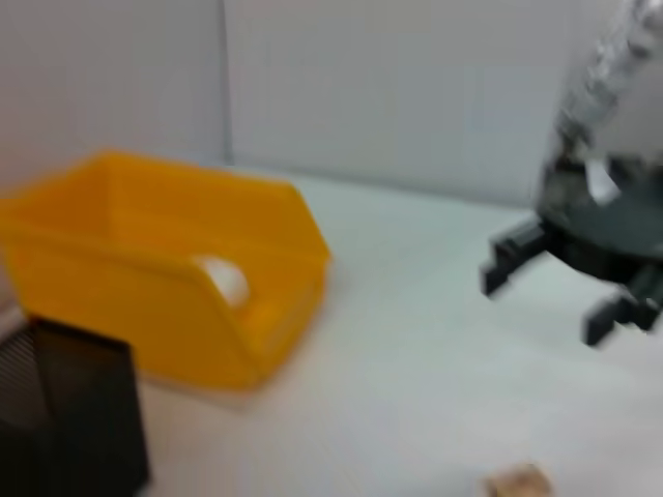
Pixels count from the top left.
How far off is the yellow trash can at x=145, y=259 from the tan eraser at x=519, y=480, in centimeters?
26.5 cm
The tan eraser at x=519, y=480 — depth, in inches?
15.0 in
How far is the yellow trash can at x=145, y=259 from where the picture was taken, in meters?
0.397 m
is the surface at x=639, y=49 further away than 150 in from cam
no
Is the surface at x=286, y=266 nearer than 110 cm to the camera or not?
yes
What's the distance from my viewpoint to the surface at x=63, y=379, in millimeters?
360 mm
